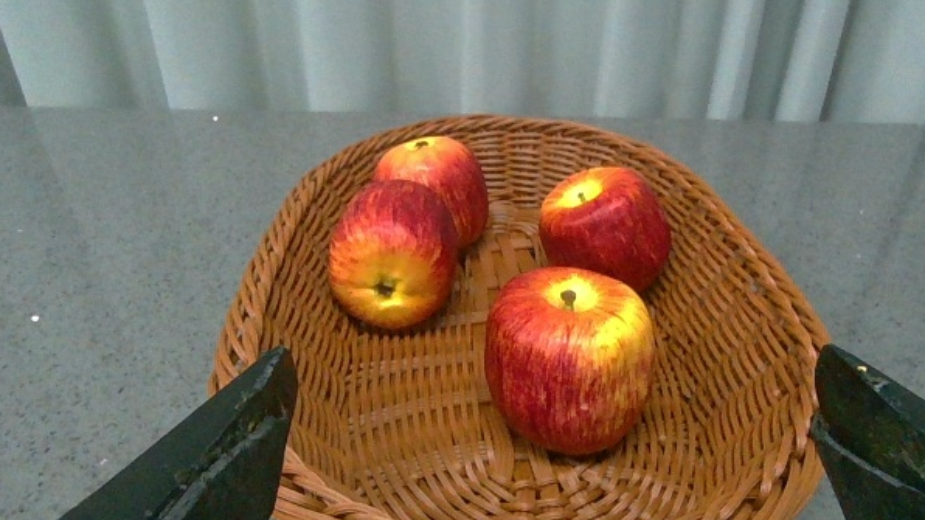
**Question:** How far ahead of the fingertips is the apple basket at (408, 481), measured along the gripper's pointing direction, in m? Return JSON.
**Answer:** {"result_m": 0.082}

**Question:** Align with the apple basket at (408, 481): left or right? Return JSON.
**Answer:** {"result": "left"}

